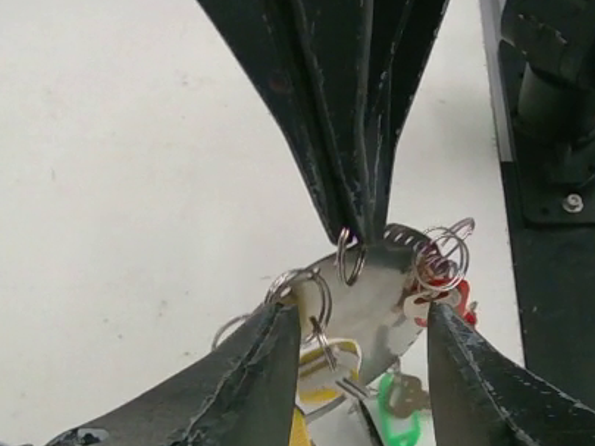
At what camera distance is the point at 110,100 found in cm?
55.4

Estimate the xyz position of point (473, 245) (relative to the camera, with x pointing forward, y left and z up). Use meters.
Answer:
(0.431, -0.122, -0.016)

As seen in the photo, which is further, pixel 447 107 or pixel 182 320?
pixel 447 107

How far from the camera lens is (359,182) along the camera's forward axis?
16.2 cm

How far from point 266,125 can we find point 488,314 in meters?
0.23

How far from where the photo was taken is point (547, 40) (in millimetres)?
391

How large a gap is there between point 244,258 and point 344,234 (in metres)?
0.28

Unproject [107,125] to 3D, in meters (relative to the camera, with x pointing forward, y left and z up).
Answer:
(0.538, 0.152, 0.079)

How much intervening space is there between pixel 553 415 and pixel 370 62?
10.7 cm

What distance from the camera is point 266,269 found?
439 millimetres

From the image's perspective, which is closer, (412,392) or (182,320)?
(412,392)

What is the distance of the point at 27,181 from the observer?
512 mm

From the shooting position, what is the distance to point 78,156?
0.52m

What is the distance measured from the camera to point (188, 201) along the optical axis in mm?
483

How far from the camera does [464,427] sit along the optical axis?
9.3cm

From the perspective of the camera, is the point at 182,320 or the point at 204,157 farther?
the point at 204,157

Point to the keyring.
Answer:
(381,307)

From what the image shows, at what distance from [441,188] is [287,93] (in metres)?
0.33
